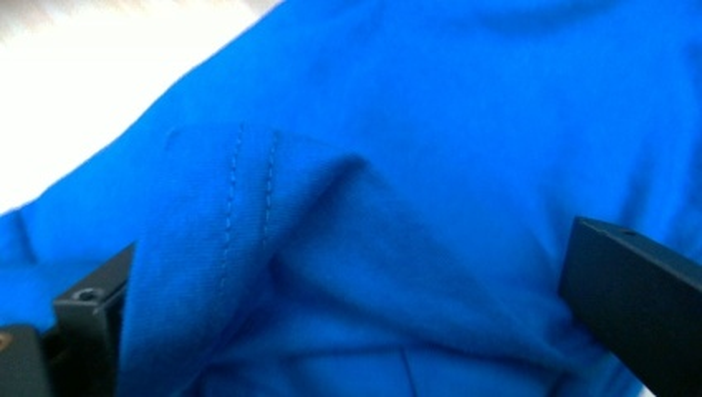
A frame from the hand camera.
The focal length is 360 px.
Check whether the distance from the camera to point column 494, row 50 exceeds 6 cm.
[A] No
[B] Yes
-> B
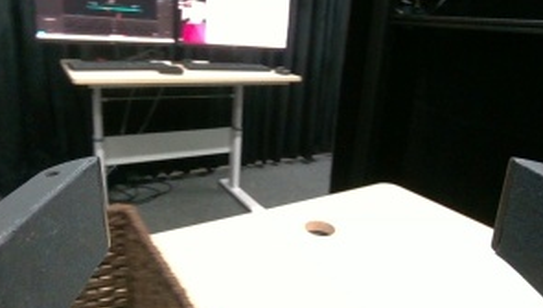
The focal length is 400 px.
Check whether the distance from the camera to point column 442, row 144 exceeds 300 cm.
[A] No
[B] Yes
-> A
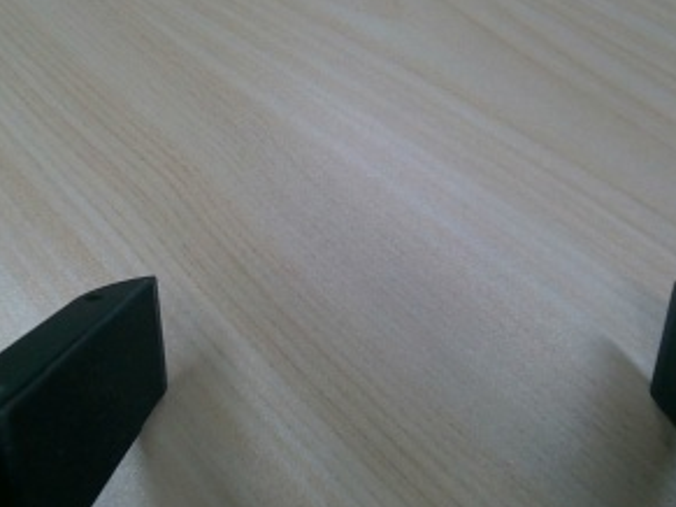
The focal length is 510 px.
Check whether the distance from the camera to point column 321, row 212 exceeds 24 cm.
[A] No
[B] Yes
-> A
